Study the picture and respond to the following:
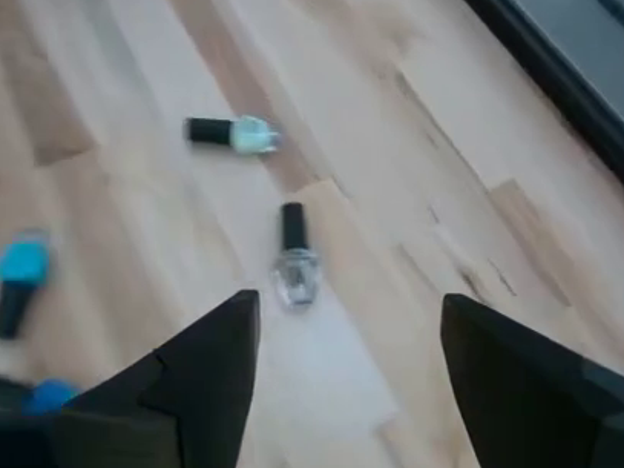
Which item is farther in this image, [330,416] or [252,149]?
[252,149]

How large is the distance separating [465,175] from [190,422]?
31.3 centimetres

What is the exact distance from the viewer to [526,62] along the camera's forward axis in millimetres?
392

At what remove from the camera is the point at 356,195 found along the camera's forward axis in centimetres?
32.9

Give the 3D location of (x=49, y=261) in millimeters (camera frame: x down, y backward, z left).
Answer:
(16, -291, 156)

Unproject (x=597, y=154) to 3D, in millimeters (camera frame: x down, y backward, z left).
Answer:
(-60, -371, -213)

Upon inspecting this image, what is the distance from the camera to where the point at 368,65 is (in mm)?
377

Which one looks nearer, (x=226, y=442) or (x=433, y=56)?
(x=226, y=442)

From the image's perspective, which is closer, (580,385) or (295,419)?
(580,385)

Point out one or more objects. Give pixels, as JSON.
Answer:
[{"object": "clear bottle", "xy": [296, 266]}]

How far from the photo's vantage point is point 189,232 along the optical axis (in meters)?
0.307

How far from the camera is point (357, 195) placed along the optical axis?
330mm

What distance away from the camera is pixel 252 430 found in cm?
26.4

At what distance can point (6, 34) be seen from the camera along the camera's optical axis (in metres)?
0.355

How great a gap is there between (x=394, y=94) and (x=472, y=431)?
0.311 meters

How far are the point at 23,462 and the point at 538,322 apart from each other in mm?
320

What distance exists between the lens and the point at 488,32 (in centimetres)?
40.3
